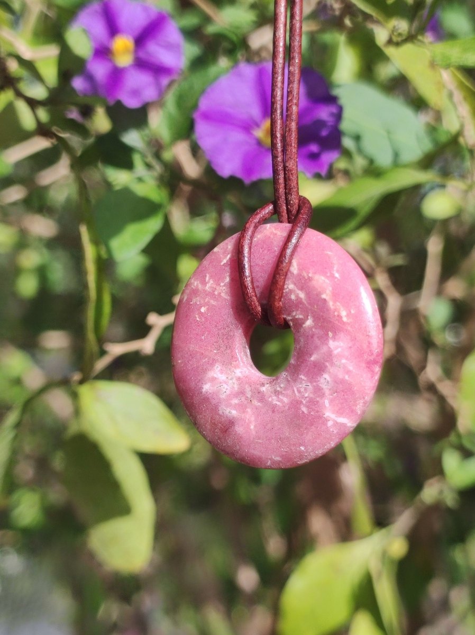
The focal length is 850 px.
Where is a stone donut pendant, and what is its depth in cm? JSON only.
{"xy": [310, 369], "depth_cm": 12.4}
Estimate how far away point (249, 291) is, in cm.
12.4
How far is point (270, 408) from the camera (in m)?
0.12
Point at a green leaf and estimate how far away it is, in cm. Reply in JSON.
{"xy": [94, 287], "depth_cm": 14.8}
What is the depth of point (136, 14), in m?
0.16
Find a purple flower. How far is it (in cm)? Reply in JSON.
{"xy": [252, 127], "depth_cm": 16.5}
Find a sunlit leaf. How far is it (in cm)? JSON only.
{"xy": [111, 500], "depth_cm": 16.4}
